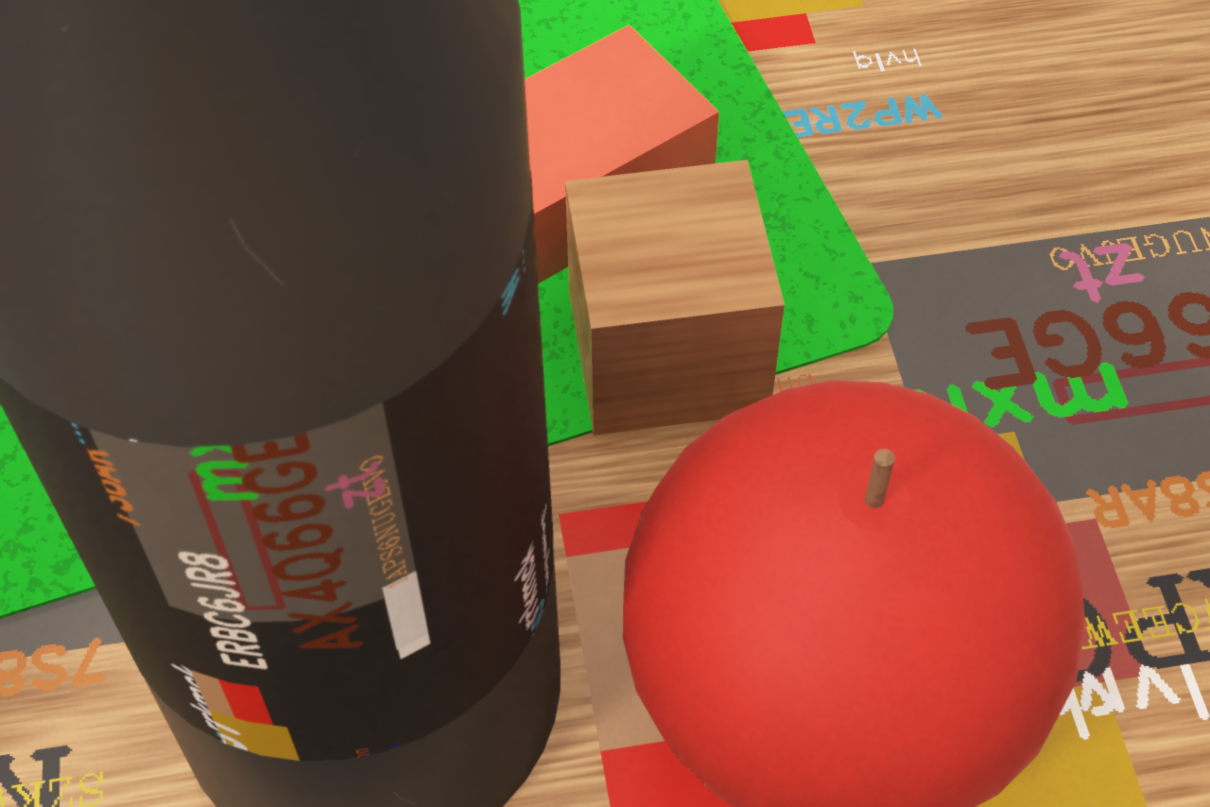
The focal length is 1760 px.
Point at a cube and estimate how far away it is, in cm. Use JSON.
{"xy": [671, 295], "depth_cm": 27.8}
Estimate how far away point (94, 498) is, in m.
0.179
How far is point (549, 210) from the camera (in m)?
0.304
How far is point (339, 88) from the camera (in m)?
0.140
